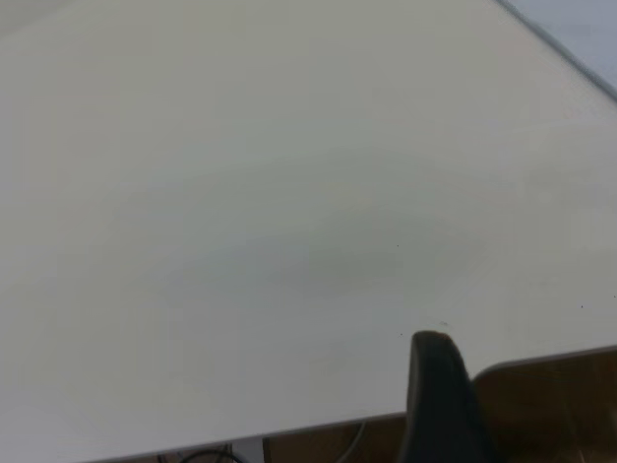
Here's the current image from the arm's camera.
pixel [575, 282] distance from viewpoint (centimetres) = 47.4
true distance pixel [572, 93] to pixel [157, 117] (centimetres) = 37.9
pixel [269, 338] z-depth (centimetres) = 47.7
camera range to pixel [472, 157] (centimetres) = 52.7
